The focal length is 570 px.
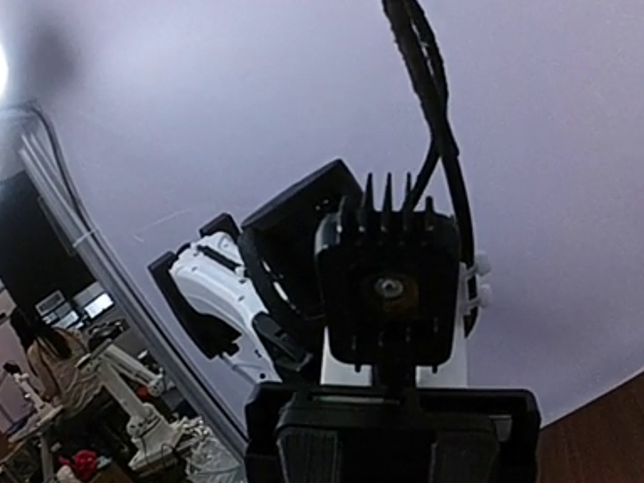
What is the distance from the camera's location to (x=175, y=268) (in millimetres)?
489

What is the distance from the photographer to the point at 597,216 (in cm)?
63.9

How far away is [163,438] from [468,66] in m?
1.158

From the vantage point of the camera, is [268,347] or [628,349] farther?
[628,349]

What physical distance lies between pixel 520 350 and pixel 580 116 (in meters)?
0.306

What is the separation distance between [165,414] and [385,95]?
1097 mm

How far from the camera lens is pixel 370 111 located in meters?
0.651

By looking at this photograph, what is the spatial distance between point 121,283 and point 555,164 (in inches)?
22.98

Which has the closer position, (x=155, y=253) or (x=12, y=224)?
(x=155, y=253)

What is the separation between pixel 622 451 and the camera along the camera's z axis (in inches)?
20.91

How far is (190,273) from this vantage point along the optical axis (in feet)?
1.540

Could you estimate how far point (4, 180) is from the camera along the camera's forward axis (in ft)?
2.601

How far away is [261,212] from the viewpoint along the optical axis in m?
0.243

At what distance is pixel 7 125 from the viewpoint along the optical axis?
69.6cm

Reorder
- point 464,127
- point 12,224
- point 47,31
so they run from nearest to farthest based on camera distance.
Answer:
point 464,127, point 47,31, point 12,224

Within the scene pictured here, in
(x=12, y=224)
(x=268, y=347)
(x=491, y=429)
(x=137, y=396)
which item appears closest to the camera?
(x=491, y=429)

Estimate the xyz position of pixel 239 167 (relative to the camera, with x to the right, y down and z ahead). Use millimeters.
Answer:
(-102, -91, 696)

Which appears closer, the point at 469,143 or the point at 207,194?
the point at 469,143

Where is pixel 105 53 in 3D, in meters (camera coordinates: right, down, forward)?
(-0.285, -0.244, 0.682)

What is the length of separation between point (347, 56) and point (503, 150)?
213 mm

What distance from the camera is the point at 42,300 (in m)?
0.835

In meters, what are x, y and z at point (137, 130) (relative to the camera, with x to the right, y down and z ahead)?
(-0.240, -0.143, 0.704)

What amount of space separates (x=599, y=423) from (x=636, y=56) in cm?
43.9
